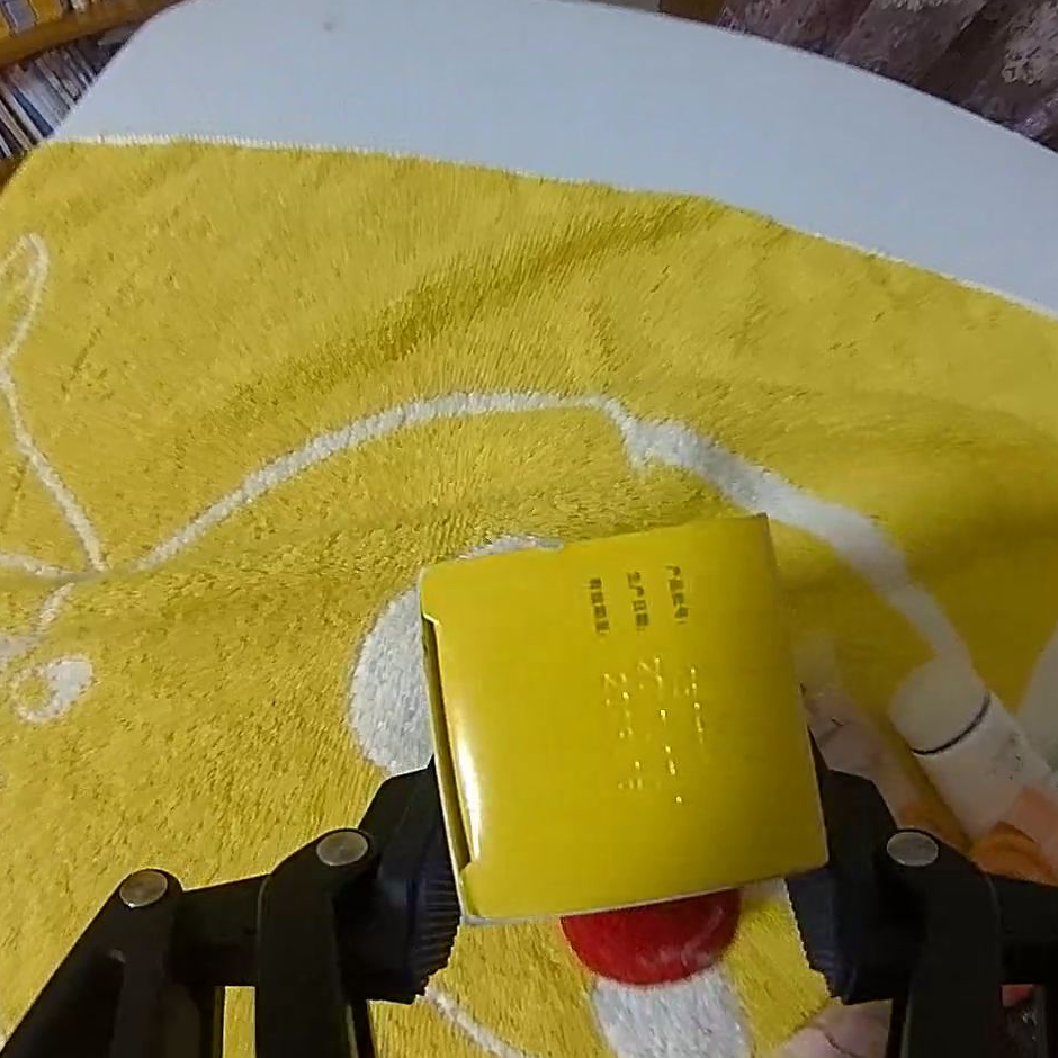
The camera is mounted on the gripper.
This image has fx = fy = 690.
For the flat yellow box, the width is 4.6 centimeters.
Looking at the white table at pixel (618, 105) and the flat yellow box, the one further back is the white table.
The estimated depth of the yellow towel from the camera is 17.8 centimeters.
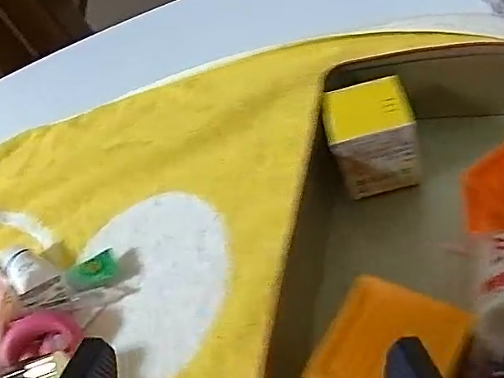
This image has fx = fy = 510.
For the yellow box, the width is 4.9 centimeters.
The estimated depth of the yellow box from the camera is 26.5 centimeters.
